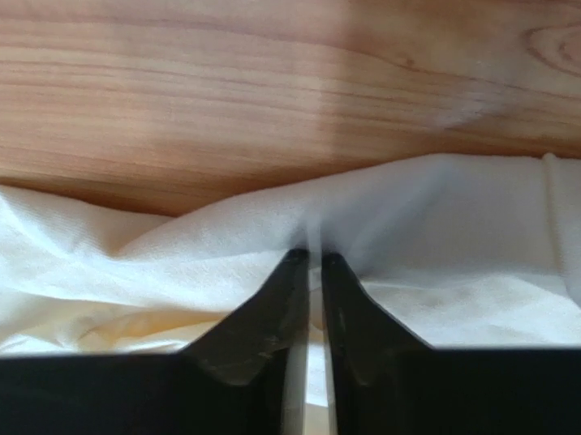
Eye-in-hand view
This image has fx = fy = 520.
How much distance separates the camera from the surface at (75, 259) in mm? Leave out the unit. 167
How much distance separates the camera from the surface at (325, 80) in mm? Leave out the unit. 100
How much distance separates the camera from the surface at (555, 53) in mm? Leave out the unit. 83
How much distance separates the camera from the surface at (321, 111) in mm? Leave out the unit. 107
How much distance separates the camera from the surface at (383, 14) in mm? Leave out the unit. 85
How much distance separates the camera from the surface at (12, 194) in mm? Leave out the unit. 161
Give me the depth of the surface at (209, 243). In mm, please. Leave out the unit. 144
